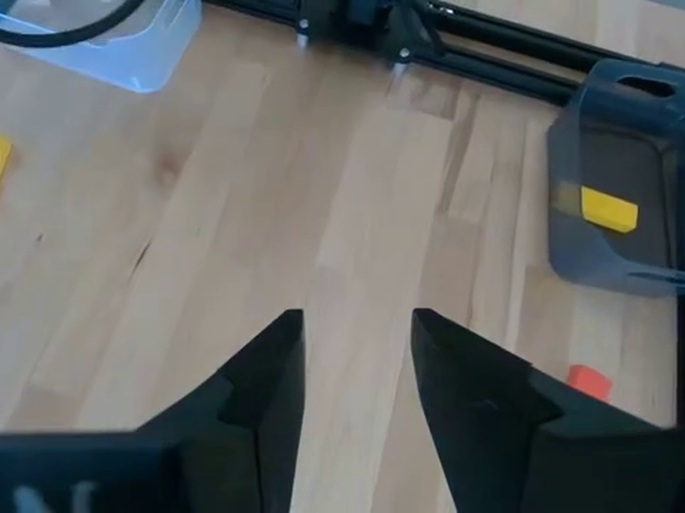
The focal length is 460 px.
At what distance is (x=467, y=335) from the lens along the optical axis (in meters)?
0.089

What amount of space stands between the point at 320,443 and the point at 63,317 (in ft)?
0.764

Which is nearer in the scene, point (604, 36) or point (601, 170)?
point (601, 170)

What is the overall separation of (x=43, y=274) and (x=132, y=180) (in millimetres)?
111

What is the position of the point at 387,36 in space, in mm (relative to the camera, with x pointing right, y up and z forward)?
(45, 224, 470)

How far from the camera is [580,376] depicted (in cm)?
39.4

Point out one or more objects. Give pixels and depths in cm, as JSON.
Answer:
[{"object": "dark bin", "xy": [661, 171], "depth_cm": 49.0}]

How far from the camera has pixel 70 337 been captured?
36.1cm

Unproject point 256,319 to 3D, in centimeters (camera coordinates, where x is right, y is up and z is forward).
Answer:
(-7.3, -5.3, 38.7)

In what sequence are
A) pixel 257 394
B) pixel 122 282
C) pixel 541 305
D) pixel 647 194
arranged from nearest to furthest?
pixel 257 394 → pixel 122 282 → pixel 541 305 → pixel 647 194

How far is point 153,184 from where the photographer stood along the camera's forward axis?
1.361 ft

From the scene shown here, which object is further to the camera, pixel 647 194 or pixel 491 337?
pixel 647 194

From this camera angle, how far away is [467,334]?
0.089m

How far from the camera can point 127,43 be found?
0.380 metres

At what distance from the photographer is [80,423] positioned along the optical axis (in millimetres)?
341

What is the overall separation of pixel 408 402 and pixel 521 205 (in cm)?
22.1

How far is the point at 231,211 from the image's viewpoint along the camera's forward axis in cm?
41.6

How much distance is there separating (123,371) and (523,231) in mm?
376
